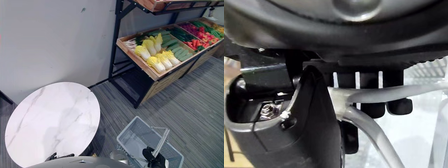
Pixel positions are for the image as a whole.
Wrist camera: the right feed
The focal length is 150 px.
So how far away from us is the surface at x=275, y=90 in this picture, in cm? 6.3cm
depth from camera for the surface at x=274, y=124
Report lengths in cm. 4.7cm
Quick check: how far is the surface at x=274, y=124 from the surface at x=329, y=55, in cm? 3.5cm
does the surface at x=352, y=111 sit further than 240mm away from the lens nope
